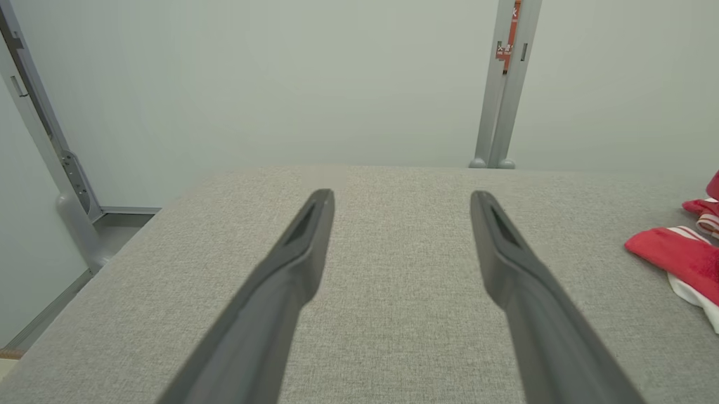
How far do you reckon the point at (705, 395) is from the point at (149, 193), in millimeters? Best guess: 1070mm.
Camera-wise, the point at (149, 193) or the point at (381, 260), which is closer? The point at (381, 260) is closer.
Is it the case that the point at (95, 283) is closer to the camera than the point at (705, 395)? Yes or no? No
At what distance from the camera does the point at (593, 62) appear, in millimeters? 641mm.
